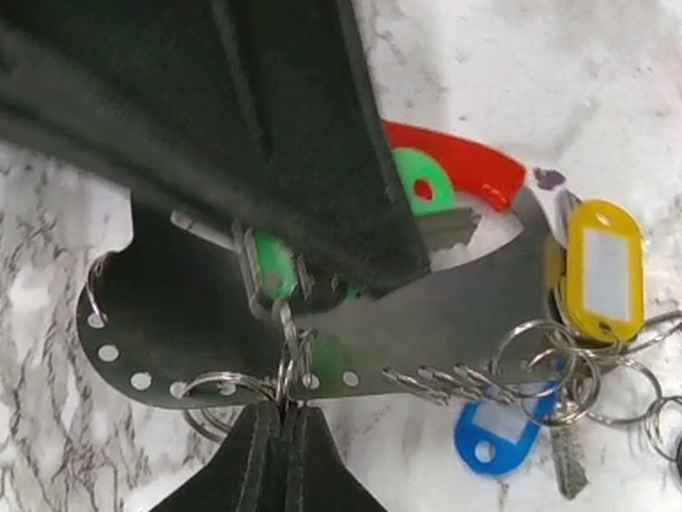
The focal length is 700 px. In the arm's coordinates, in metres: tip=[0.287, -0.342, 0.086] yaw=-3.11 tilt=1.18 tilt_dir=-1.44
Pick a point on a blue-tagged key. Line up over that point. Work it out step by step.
Blue-tagged key: pixel (495, 434)
Where the gripper would land: (345, 461)
Offset right in the image ≈ 0.045 m
Offset up in the image ≈ 0.007 m
Image right, in the arm's axes = (cos(yaw), sin(yaw)) = (cos(-3.11), sin(-3.11)) = (-1.000, -0.032)
Image up, in the arm's axes = (-sin(yaw), cos(yaw)) = (0.032, -1.000)
Move = offset right * image right + offset up * image up = 0.045 * (-1.000, -0.032) + 0.007 * (0.032, -1.000) = (-0.045, -0.008) m
Target = tip + move = (0.287, -0.342) + (-0.045, -0.008) = (0.242, -0.350) m
Length of the move = sqrt((-0.045)^2 + (-0.008)^2) = 0.046 m
Lined up to begin with (within 0.02 m)? 0.046 >= 0.02, so no
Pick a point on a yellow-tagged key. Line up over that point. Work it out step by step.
Yellow-tagged key: pixel (604, 238)
Where the gripper would land: (345, 461)
Offset right in the image ≈ 0.080 m
Offset up in the image ≈ 0.060 m
Image right, in the arm's axes = (cos(yaw), sin(yaw)) = (cos(-3.11), sin(-3.11)) = (-1.000, -0.032)
Image up, in the arm's axes = (-sin(yaw), cos(yaw)) = (0.032, -1.000)
Move = offset right * image right + offset up * image up = 0.080 * (-1.000, -0.032) + 0.060 * (0.032, -1.000) = (-0.078, -0.063) m
Target = tip + move = (0.287, -0.342) + (-0.078, -0.063) = (0.209, -0.405) m
Length of the move = sqrt((-0.078)^2 + (-0.063)^2) = 0.100 m
Lined up to begin with (within 0.02 m)? 0.100 >= 0.02, so no
